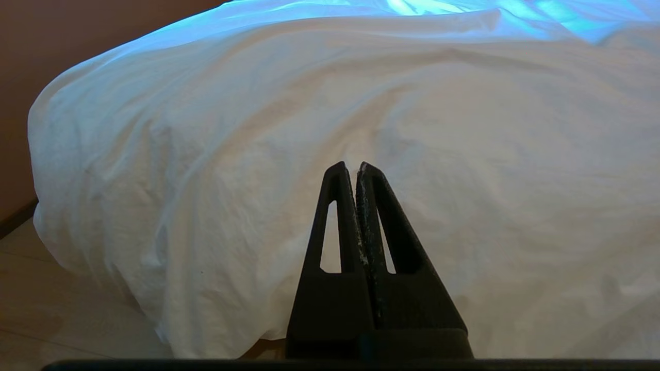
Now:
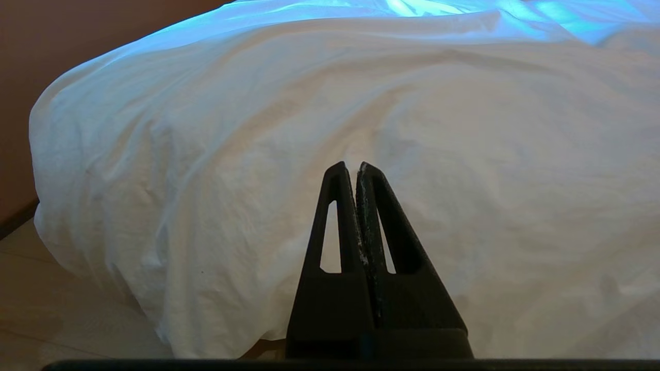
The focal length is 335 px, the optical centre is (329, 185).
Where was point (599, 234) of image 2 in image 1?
[600, 234]
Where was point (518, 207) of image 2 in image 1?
[519, 207]
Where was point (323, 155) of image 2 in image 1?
[323, 154]
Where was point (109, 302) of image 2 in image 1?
[108, 301]
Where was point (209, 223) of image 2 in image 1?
[208, 223]
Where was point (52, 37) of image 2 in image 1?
[51, 36]
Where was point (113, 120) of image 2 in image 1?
[112, 119]
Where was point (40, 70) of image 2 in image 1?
[40, 69]
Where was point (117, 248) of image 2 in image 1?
[116, 248]
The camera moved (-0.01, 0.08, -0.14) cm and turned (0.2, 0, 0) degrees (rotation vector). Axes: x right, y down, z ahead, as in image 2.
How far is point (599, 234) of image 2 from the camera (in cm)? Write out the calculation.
In image 1: (600, 234)
Lens distortion: small
Corrected for the turn = (600, 234) rotated by (-0.2, 0, 0) degrees = (600, 235)
Parallax in x = 600 − 599 = 1 px, too small to triangulate
Estimated depth ≈ 29.6 cm
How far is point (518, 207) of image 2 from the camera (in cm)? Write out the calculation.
In image 1: (519, 207)
Lens distortion: small
Corrected for the turn = (519, 207) rotated by (-0.2, 0, 0) degrees = (519, 208)
Parallax in x = 519 − 518 = 1 px, too small to triangulate
Estimated depth ≈ 30.9 cm
